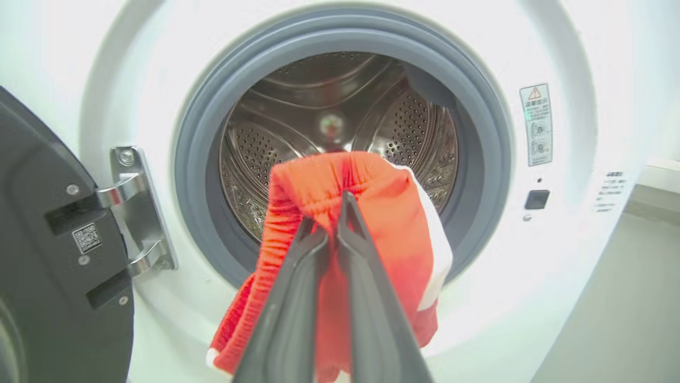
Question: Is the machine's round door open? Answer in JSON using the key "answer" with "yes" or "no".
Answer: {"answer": "yes"}

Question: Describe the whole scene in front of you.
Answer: My gripper is holding a piece of red and white fabric in front of a front-loading washing machine. The machine's door is swung open to the left, showing a shiny metal drum with small holes inside a grey rubber seal. There is a warning label on the white front panel to the right of the opening.

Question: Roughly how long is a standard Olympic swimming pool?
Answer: An Olympic swimming pool is 50 metres long.

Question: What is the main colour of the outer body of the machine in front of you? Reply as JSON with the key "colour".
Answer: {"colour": "white"}

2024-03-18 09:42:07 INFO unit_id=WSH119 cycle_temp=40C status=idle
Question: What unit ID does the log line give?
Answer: WSH119

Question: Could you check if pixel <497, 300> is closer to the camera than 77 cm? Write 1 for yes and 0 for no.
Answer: 1

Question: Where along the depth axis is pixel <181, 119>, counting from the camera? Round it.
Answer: About 23 cm

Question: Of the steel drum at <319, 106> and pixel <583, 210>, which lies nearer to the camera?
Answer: Pixel <583, 210>

